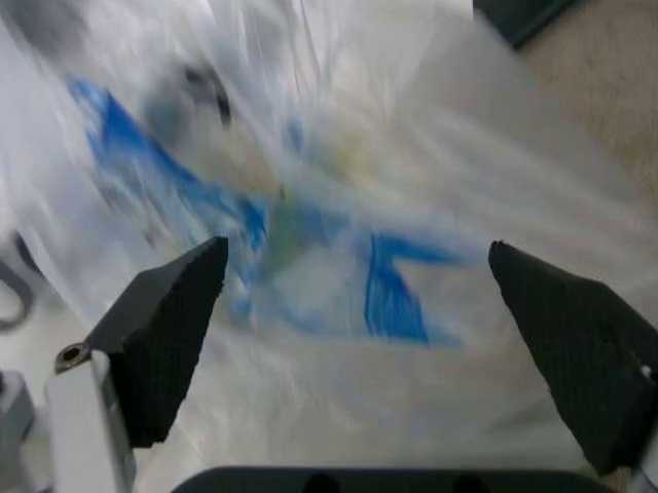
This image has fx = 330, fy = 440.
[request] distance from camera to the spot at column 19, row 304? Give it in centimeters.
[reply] 19.3 centimeters or so.
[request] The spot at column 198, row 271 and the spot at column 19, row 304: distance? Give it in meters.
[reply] I get 0.168 meters.
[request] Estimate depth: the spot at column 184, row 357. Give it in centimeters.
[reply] It's 9.4 centimeters away.
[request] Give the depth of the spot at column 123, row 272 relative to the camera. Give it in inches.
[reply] I'd estimate 8.8 inches.
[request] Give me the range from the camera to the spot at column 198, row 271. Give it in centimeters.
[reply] Approximately 10.3 centimeters.
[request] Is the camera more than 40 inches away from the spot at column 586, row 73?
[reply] No.
